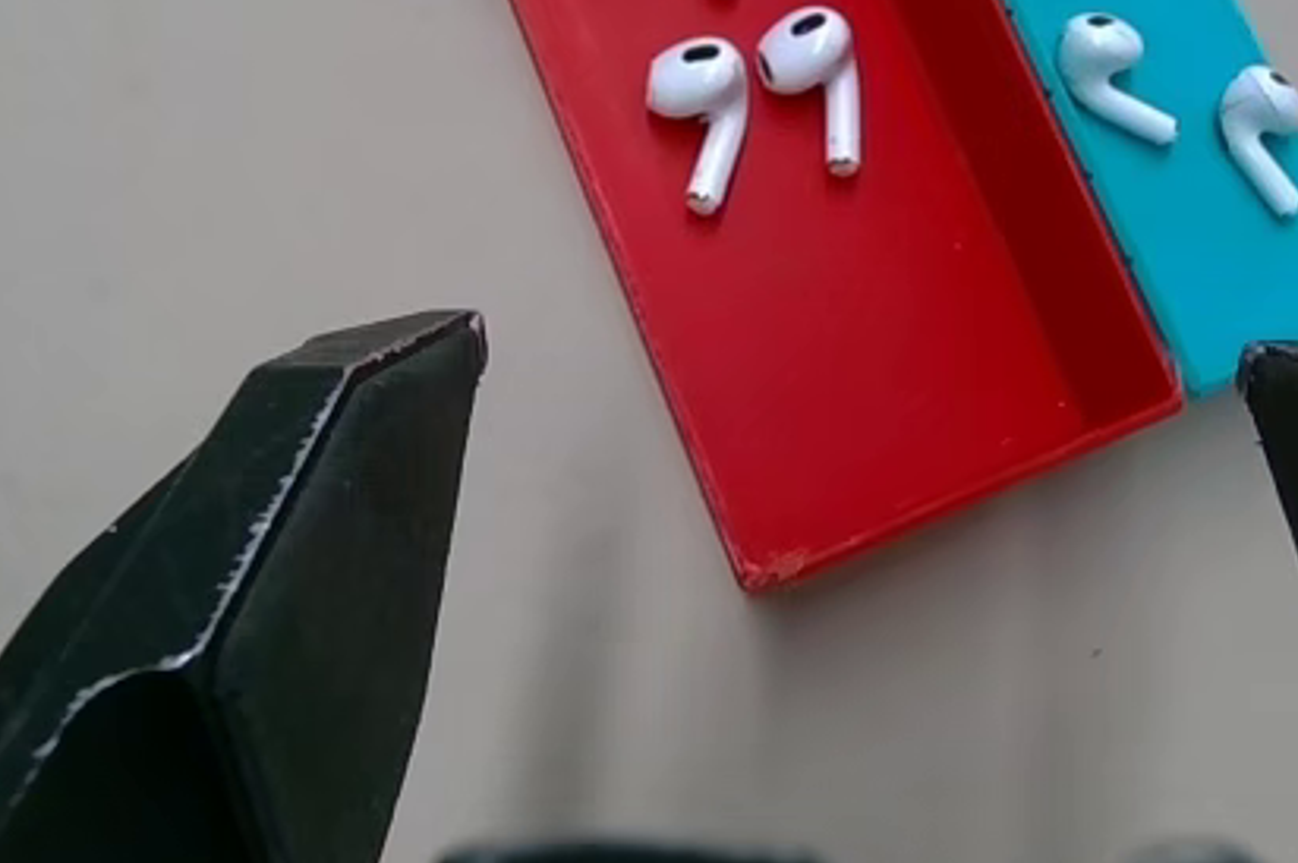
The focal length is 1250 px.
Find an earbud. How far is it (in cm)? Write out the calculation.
Position in the image: (1101, 45)
Edges: (1084, 13), (1132, 132)
Apparent span = √((1132 - 1084)² + (132 - 13)²) = 128 px
Actual span ≈ 2.5 cm
Distance = focal length · actual span / apparent span = 1250 · 2.5 / 128 = 24.4 cm
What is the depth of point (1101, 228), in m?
0.21
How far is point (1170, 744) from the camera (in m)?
0.21
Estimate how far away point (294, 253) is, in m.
0.20
